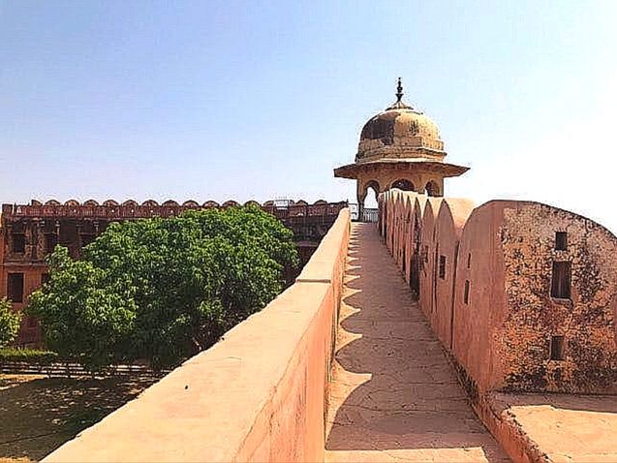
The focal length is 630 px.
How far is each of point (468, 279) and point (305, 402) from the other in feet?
12.7

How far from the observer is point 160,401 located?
158cm

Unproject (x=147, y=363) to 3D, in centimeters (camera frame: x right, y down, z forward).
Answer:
(-557, 458, 2190)

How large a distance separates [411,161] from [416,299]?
568 inches

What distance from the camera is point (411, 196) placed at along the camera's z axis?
40.9 ft

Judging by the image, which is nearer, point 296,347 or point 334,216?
point 296,347

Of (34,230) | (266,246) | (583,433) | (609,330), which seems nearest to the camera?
(583,433)

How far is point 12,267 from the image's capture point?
28.3 metres

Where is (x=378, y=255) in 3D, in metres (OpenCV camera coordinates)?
(1.58, 0.54, 14.31)

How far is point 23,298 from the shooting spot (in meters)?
28.4

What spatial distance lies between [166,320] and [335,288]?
33.2 ft

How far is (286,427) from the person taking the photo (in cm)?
202

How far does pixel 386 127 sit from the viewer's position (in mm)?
24690

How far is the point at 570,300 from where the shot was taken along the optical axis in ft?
18.1

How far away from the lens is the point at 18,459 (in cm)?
1340

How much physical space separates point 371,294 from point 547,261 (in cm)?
441

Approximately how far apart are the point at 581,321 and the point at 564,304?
21 centimetres

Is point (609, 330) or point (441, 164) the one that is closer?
point (609, 330)

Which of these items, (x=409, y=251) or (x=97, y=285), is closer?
(x=409, y=251)

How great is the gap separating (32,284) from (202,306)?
16.4m

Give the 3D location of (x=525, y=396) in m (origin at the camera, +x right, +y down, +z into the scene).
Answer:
(1.80, 1.37, 5.26)

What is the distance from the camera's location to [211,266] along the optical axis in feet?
52.3

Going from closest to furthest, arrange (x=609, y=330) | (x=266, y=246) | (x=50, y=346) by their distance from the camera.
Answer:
(x=609, y=330)
(x=50, y=346)
(x=266, y=246)
